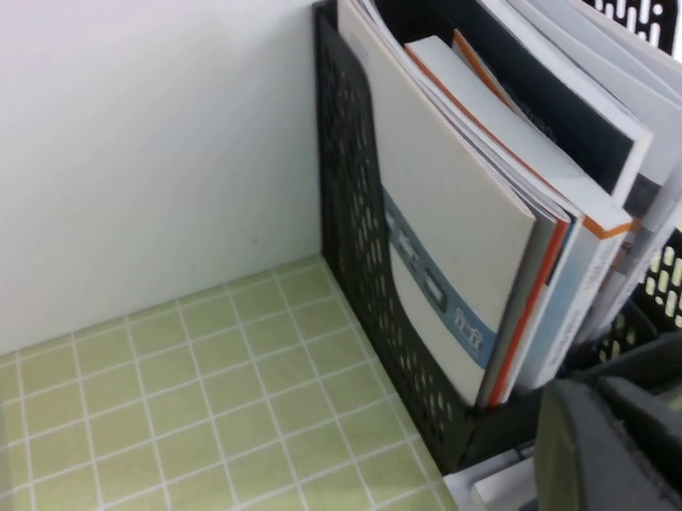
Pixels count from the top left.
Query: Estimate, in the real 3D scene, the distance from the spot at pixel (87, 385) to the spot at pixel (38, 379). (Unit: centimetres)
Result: 5 centimetres
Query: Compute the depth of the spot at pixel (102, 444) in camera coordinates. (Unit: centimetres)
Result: 56 centimetres
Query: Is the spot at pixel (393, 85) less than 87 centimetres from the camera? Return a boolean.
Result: true
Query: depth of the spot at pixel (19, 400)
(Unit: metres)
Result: 0.58 metres
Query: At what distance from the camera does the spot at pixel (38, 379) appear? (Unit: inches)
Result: 24 inches
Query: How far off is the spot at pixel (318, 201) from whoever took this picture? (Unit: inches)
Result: 25 inches
